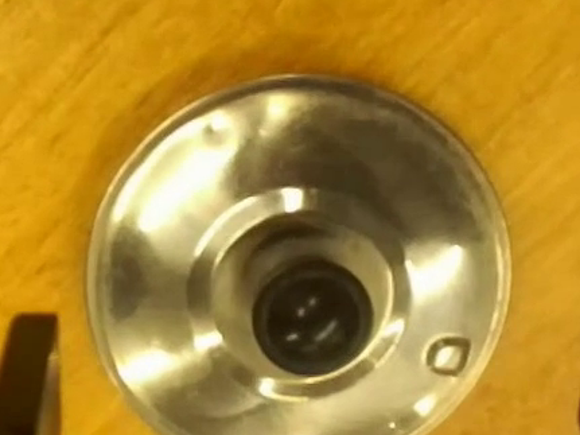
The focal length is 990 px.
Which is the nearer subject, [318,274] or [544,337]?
[318,274]

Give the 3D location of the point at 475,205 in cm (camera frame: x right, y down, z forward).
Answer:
(4.0, -0.3, 22.7)

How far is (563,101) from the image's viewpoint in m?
0.231

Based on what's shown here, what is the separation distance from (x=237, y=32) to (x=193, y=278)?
0.055 meters

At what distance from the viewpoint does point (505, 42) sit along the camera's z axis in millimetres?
226

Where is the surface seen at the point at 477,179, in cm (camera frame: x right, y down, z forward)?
(4.1, -0.8, 22.6)

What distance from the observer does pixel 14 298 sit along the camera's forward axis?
0.229 m

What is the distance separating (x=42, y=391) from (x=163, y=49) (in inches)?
4.34

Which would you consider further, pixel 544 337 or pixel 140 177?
pixel 544 337

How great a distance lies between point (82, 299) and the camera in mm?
231

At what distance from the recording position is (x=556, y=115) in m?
0.232

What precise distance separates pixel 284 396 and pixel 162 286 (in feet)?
0.124

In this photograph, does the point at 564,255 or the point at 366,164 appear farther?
the point at 564,255

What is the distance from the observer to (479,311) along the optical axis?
0.762ft

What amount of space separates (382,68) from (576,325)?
7.8cm

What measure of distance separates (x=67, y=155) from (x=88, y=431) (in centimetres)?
7.0

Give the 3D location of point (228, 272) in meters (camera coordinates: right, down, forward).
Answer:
(-0.014, 0.012, 0.217)

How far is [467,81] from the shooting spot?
227 millimetres

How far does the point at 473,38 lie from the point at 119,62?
0.078 m

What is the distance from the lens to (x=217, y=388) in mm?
226

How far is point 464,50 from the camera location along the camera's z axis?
0.740 ft
